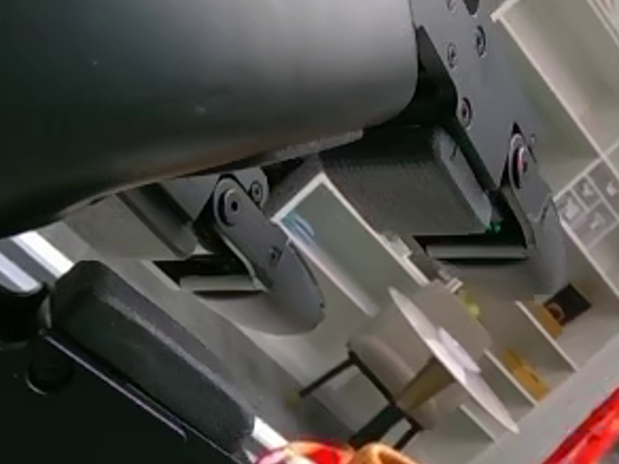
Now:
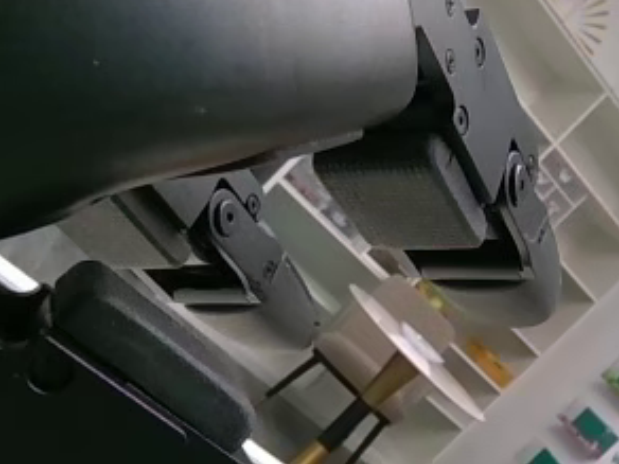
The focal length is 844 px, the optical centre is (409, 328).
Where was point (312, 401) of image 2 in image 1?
[345, 403]
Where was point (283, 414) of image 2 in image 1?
[315, 415]
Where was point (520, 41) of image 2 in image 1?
[572, 50]
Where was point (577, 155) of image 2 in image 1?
out of view
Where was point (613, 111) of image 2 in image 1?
out of view
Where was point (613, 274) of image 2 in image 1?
out of view
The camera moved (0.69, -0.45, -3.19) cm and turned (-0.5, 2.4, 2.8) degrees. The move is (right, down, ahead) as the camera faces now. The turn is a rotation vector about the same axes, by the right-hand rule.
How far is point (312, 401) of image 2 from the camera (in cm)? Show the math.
Match in image 1: (345, 403)
Lens distortion: small
With the camera's turn undone = (345, 403) rotated by (0.5, -2.4, -2.8) degrees = (313, 400)
Disparity in x = 313 - 312 = 1 px, too small to triangulate
Depth ≈ 381.2 cm
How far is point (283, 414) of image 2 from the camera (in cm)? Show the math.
Match in image 1: (315, 415)
Lens distortion: small
With the camera's turn undone = (315, 415) rotated by (0.5, -2.4, -2.8) degrees = (283, 413)
Disparity in y = 413 - 414 = -1 px, too small to triangulate
Depth ≈ 359.5 cm
